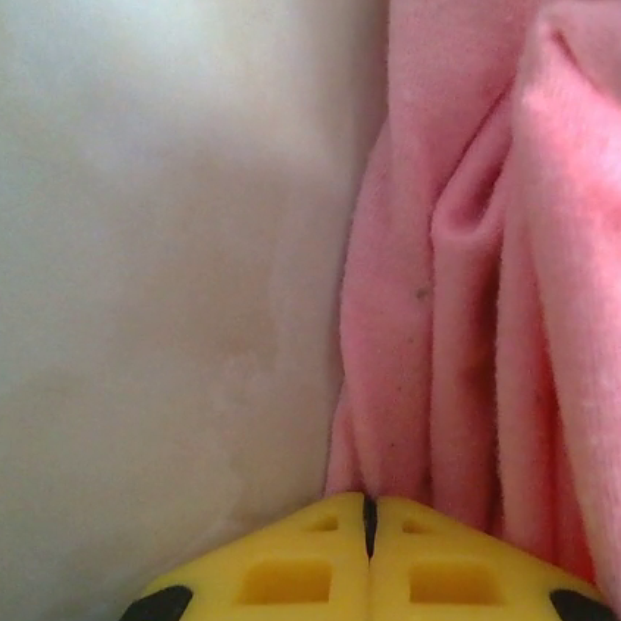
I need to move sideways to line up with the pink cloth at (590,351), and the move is 24mm to the right.
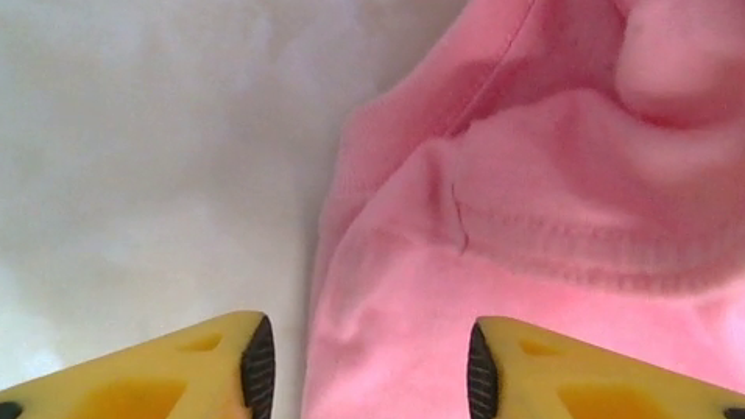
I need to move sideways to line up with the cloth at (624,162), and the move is 44mm to the right.
